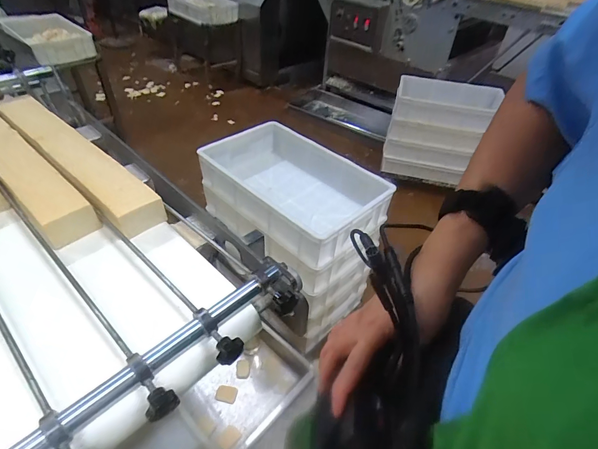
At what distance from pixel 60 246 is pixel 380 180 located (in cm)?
102.0

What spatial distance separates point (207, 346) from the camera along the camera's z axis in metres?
0.480

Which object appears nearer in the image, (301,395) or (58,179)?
(58,179)

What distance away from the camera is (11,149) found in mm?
703

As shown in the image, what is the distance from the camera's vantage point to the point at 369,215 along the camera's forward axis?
1278 mm

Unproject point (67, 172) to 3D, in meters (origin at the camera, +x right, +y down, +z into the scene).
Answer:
(-0.431, -0.097, 0.661)

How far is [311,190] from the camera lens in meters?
1.407

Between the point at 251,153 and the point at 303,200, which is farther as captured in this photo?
the point at 251,153

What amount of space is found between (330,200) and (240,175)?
40.6 centimetres

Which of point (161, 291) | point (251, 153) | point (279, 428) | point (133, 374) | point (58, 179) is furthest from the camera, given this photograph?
point (251, 153)

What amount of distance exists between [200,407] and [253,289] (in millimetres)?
1029

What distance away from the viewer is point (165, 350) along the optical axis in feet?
1.400

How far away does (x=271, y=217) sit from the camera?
121.0 centimetres

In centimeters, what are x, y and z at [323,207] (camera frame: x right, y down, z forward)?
(9.2, -6.4, 132.8)

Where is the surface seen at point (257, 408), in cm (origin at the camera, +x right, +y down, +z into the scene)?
(-15.6, 69.3, 131.7)

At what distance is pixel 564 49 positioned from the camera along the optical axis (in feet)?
0.860

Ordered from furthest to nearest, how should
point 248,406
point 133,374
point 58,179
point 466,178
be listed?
point 248,406 > point 58,179 > point 133,374 > point 466,178

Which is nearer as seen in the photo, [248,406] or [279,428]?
[279,428]

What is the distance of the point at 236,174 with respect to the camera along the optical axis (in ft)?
4.868

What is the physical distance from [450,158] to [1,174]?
2.397m

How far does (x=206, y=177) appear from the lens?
1.399 metres

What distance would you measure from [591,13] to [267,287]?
42.2 cm

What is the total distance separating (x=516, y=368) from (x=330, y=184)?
1.278 meters
